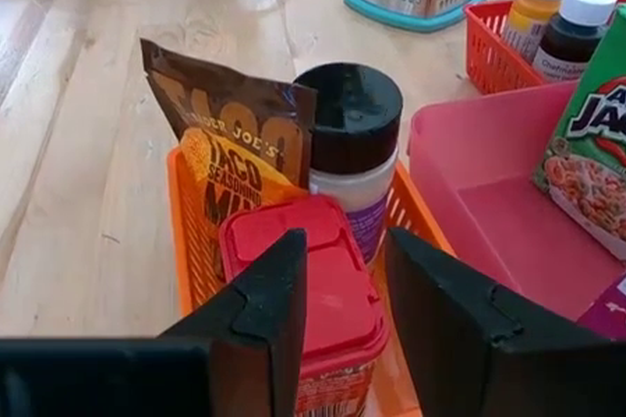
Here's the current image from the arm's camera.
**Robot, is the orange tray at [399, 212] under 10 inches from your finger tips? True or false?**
true

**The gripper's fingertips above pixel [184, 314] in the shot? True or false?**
True.

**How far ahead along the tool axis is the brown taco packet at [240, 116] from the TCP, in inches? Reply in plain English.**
The approach-axis offset between the TCP and the brown taco packet at [240, 116] is 3 inches.

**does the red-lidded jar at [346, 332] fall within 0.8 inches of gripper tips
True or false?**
false

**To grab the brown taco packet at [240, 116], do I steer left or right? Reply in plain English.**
To bring the tool in line with the brown taco packet at [240, 116], nudge it left.

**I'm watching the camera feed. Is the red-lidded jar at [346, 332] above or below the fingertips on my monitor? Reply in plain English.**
In the picture, the red-lidded jar at [346, 332] is below the fingertips.

